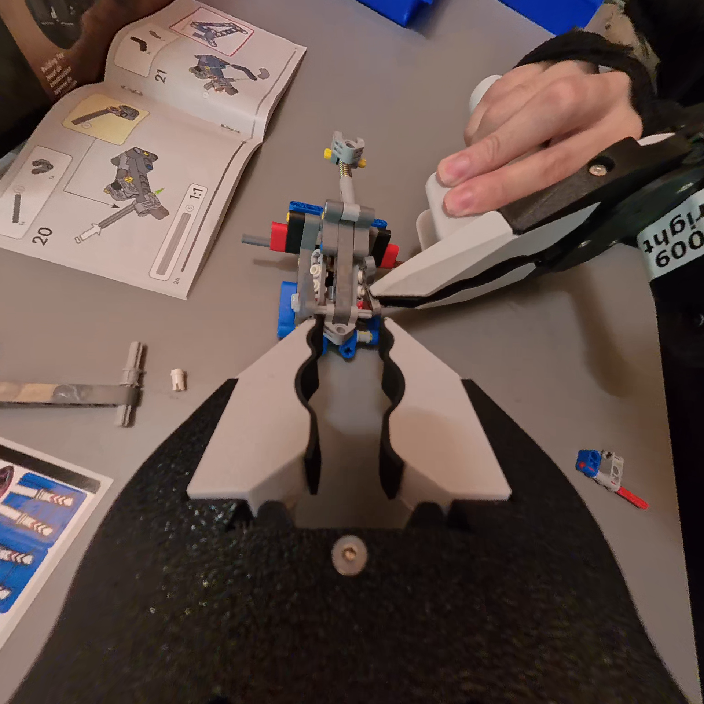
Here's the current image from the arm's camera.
**Question:** Could you check which is nearer to the camera, pixel (102, 525) or the small white pin at (178, 380)?
1) pixel (102, 525)
2) the small white pin at (178, 380)
**Answer:** 1

**Question:** Estimate how far from the lens the open instruction booklet at (145, 145) is.
1) 26.1 centimetres
2) 17.5 centimetres
**Answer:** 2

**Question:** When you look at this photo, can you tell me which of the two, the brick model at (335, 263) or the grey worktop at (437, 95), is positioned farther away from the camera that took it?
1) the brick model
2) the grey worktop
**Answer:** 2

**Question:** Say the depth of the sticker sheet at (34, 518).
1) 11.4 centimetres
2) 2.5 centimetres
3) 24.4 centimetres
4) 5.3 centimetres
**Answer:** 1

**Question:** How far is the open instruction booklet at (145, 145) to the grey worktop at (437, 95)?
1) 53.9 centimetres
2) 27.3 centimetres
3) 38.4 centimetres
**Answer:** 2

